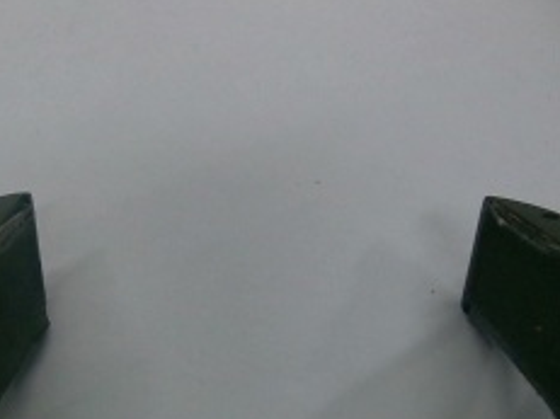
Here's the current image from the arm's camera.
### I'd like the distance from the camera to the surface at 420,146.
About 0.135 meters.

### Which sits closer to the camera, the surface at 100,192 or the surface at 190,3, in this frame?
The surface at 100,192 is nearer.

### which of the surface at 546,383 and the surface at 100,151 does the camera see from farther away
My answer is the surface at 100,151.

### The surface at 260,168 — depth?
The surface at 260,168 sits about 0.125 meters away.

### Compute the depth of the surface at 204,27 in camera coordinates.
Its depth is about 0.154 meters.

